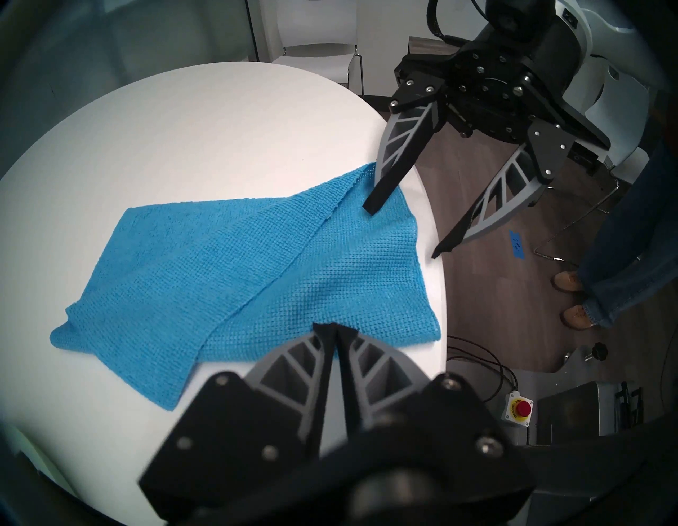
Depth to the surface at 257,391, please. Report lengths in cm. about 7.0 centimetres
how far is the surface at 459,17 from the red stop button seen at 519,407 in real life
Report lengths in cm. about 209.0 centimetres
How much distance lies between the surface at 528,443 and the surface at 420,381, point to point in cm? about 81.0 centimetres
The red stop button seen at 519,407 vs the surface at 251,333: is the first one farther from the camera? yep
